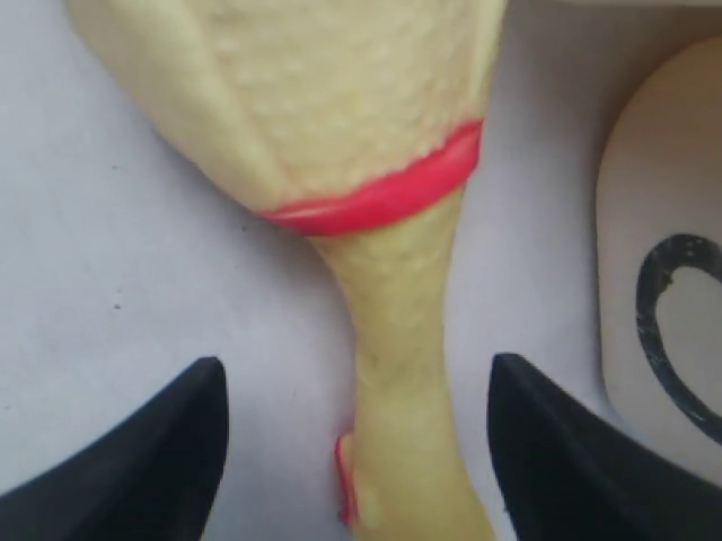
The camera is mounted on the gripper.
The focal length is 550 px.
Q1. Depth reading at the long chicken at (372, 135) in cm?
A1. 9.4

Q2. what's the gap in depth from the surface at (249, 303) to the surface at (575, 355)
(in cm)
A2. 6.1

Q3. distance camera the surface at (407, 229)
(in cm)
A3. 10.5

Q4. Is the surface at (274, 520) located more distant from the camera compared to the surface at (566, 489)? Yes or no?
A4. yes

Q5. how far between the surface at (428, 476) and the surface at (274, 520)
(in cm)
A5. 6.7

Q6. From the viewpoint of this shot, is the surface at (77, 310) under 20cm away? Yes or no?
A6. yes

Q7. how far is the surface at (77, 310) from the long chicken at (372, 135) in real life
(in cm)
A7. 9.1

